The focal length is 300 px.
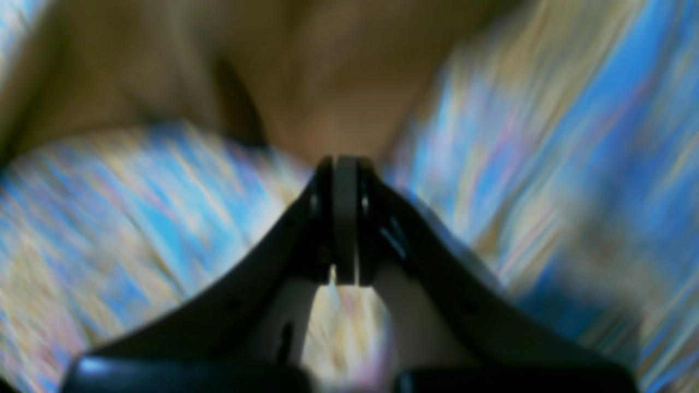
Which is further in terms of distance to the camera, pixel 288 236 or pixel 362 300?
pixel 362 300

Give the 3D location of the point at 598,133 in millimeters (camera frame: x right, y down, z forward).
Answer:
(101, -26, 121)

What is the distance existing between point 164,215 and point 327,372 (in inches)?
5.23

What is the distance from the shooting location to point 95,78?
203 millimetres

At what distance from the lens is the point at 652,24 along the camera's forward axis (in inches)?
4.58

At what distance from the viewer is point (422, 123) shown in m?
0.142

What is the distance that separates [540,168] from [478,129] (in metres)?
0.031

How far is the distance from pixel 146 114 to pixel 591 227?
250 millimetres

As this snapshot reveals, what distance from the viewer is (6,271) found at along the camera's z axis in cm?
21.3

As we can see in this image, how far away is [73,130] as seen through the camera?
0.211 m

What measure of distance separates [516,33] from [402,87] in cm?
5.3

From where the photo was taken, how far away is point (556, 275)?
0.402 feet

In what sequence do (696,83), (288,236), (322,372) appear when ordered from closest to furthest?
1. (288,236)
2. (696,83)
3. (322,372)

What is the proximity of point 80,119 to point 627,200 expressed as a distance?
1.045 feet

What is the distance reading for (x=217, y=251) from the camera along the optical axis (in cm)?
17.1

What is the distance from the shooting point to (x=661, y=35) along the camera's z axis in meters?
0.115

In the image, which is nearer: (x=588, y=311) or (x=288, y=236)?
(x=288, y=236)

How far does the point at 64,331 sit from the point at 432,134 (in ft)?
0.857

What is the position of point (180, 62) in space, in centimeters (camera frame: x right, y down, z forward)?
(-10.6, -8.4, 18.6)

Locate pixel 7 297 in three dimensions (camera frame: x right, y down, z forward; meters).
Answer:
(-0.246, 0.072, 0.210)

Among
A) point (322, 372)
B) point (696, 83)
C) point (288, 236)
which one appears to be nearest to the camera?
point (288, 236)

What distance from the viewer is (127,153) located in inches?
7.69

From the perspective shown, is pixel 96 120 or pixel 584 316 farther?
pixel 96 120
